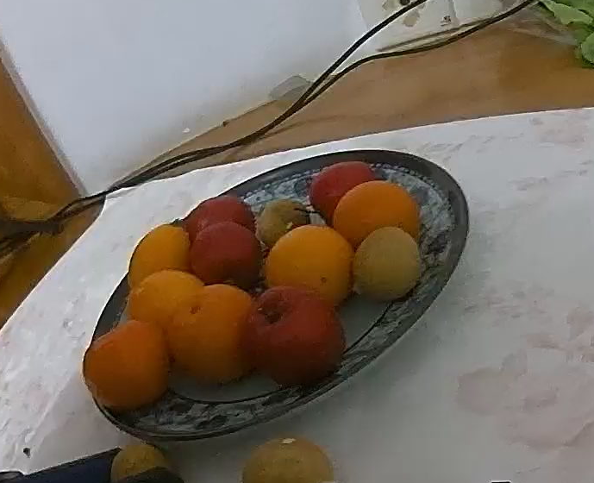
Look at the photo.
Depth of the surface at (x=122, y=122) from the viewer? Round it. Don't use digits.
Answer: twenty inches
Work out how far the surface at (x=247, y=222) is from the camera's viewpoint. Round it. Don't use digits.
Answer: ten inches
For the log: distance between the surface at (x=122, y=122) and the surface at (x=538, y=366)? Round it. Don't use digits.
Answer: nineteen inches
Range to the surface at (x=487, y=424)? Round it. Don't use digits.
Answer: five inches
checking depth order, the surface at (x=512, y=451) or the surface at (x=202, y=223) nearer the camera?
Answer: the surface at (x=512, y=451)
